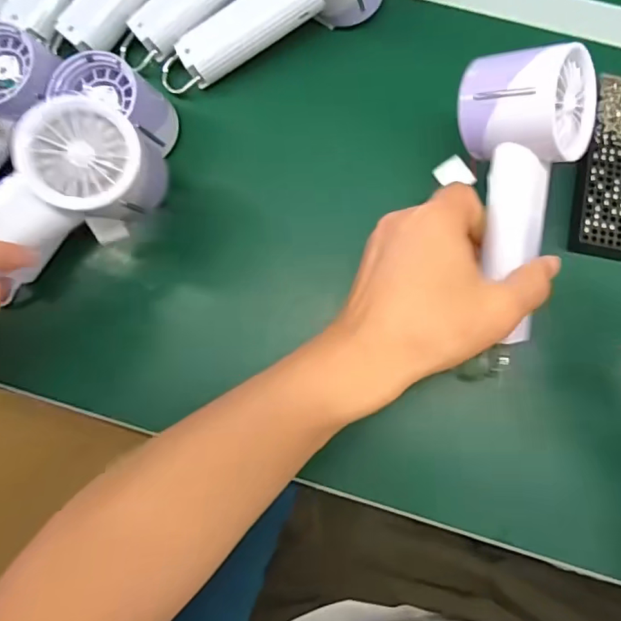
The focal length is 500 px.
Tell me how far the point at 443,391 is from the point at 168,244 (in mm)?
259

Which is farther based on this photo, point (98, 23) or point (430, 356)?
point (98, 23)

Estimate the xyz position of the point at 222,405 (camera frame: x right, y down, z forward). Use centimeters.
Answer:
(-4.5, 5.1, 29.2)

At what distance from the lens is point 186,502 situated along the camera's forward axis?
0.288 m

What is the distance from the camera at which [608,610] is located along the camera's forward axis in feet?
1.401

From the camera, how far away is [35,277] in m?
0.402

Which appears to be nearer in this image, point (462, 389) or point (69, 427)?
point (462, 389)

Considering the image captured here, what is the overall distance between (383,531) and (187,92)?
42.2 cm

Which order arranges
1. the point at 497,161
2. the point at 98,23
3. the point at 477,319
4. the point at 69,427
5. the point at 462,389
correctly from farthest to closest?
the point at 69,427 → the point at 98,23 → the point at 462,389 → the point at 497,161 → the point at 477,319

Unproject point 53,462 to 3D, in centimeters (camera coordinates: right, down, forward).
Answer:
(-22.4, 13.3, 50.4)

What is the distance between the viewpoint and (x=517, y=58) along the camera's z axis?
0.827 ft

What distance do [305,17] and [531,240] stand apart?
255 millimetres

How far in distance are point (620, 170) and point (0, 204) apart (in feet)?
1.322

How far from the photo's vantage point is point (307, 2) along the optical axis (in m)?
0.370

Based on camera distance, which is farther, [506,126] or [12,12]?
[12,12]

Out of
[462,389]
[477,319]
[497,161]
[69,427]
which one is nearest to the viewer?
[477,319]

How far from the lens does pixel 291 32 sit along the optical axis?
0.399 metres

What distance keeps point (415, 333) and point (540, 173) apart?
12.4cm

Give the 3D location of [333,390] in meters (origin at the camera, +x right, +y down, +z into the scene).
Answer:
(0.014, 0.039, 0.251)

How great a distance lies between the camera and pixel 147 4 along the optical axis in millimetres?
406

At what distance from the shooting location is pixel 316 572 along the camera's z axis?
481 millimetres

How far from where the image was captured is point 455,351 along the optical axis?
245 mm

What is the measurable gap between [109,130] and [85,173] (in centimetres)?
2.7
